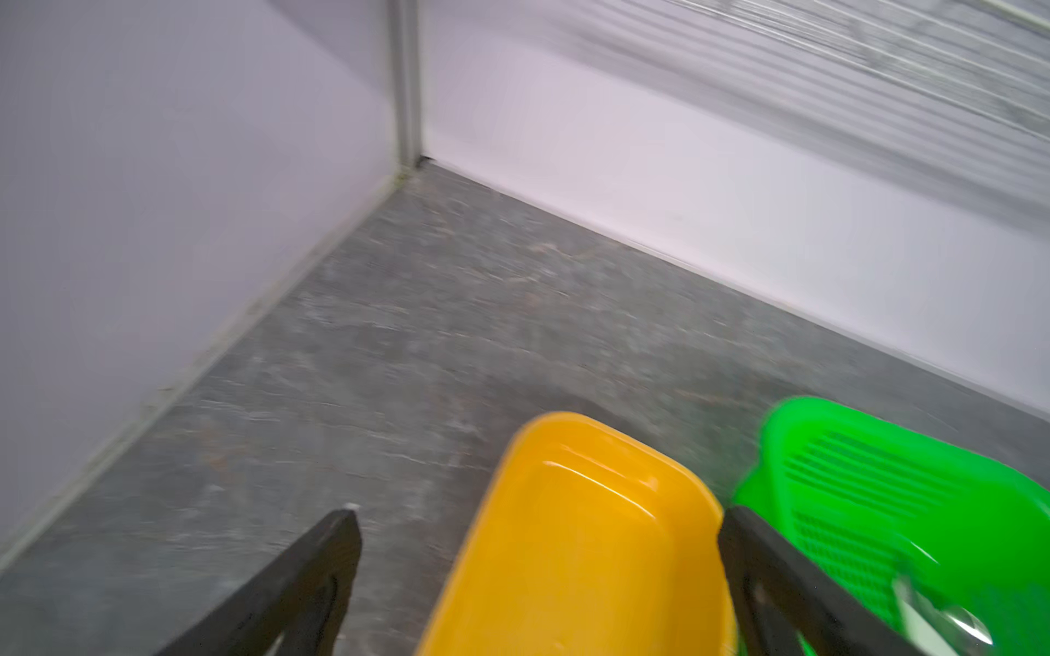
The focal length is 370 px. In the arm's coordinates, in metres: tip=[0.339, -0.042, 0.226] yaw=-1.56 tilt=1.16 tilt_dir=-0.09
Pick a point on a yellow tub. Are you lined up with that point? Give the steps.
Yellow tub: pixel (588, 570)
Going straight down, the gripper lands at: (462, 603)
Error right in the image ≈ 0.093 m
Error up in the image ≈ 0.020 m
Image right, in the arm's axes = (cos(yaw), sin(yaw)) = (cos(-1.56), sin(-1.56)) = (0.011, -1.000)
Image up, in the arm's axes = (-sin(yaw), cos(yaw)) = (1.000, 0.011)
Move = error right × image right + error up × image up = 0.093 × (0.011, -1.000) + 0.020 × (1.000, 0.011) = (0.021, -0.093) m
Target = tip + move = (0.339, -0.042) + (0.021, -0.093) = (0.360, -0.135) m
Distance to move = √(0.021² + (-0.093)²) = 0.095 m
Lined up (within 0.02 m)? 0.095 ≥ 0.02, so no
